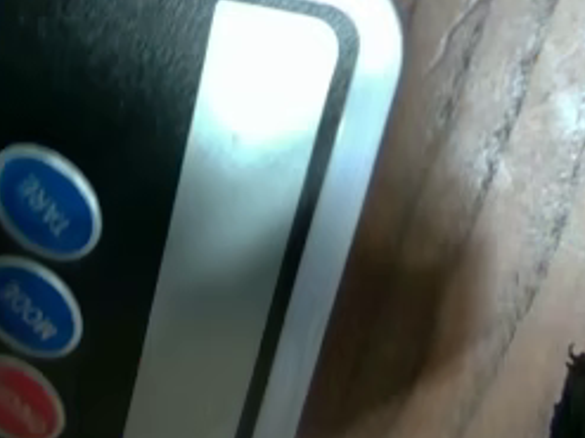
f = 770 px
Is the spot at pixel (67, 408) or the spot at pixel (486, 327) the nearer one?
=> The spot at pixel (67, 408)
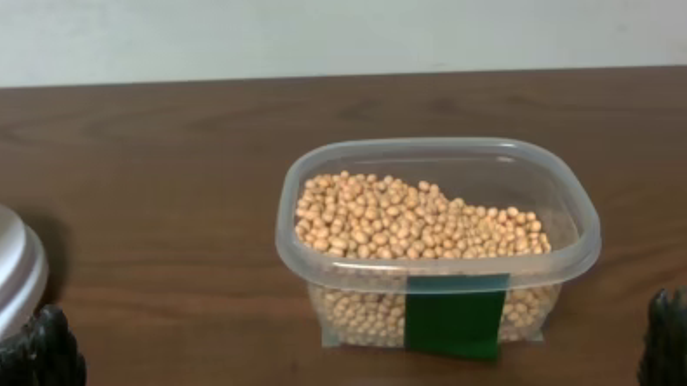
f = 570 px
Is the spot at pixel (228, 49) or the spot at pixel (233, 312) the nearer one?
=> The spot at pixel (233, 312)
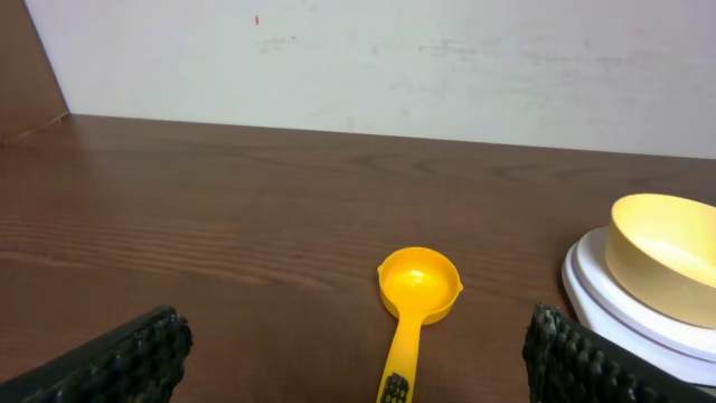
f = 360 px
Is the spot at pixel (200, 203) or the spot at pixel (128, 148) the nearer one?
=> The spot at pixel (200, 203)
